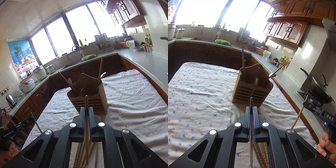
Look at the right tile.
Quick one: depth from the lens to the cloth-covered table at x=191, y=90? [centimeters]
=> 31.4 centimeters from the camera.
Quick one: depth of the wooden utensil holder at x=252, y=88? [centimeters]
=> 34.9 centimeters from the camera.
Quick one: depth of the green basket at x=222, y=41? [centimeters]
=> 114.0 centimeters from the camera.
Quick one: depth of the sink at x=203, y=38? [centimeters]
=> 111.6 centimeters from the camera.
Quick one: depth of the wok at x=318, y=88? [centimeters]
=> 58.1 centimeters from the camera.
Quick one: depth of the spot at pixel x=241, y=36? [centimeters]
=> 142.9 centimeters from the camera.
